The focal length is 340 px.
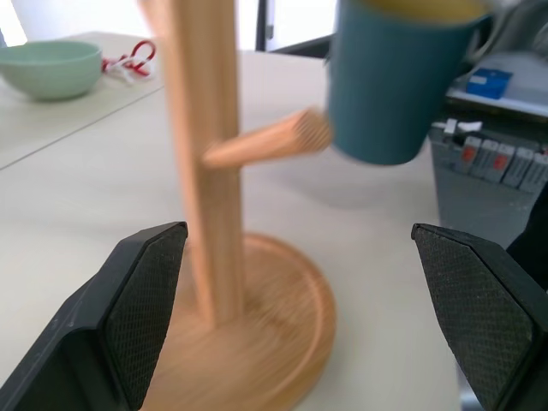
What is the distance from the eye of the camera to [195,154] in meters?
0.12

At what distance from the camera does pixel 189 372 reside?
15.9 centimetres

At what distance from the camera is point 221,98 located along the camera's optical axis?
0.364 ft

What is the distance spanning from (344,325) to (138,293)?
0.15m

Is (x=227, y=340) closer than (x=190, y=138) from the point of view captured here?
No

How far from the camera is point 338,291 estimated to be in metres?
0.21

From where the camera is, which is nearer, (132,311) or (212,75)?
(132,311)

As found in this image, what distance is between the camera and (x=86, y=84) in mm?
443

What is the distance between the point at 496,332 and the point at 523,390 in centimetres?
1.0

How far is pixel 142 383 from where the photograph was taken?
0.230ft

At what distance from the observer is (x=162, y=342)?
8.0cm

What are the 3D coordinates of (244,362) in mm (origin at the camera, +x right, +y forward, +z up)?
(-14, 164, -77)

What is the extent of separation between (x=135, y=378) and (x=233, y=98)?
3.39 inches

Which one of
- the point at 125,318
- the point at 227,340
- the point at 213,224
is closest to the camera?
the point at 125,318

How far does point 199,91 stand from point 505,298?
3.79 inches

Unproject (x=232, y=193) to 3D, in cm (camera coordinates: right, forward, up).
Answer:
(-1.7, 13.6, 0.5)

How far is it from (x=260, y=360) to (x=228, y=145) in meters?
0.12

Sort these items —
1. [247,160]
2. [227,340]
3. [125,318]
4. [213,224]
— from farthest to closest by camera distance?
[227,340] → [213,224] → [247,160] → [125,318]

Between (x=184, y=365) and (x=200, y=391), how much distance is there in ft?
0.05

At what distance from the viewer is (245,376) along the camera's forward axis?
6.25 inches

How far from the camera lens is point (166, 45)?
9.7 cm

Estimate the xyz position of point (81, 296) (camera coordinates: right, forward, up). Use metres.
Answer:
(-0.036, 0.062, -0.017)
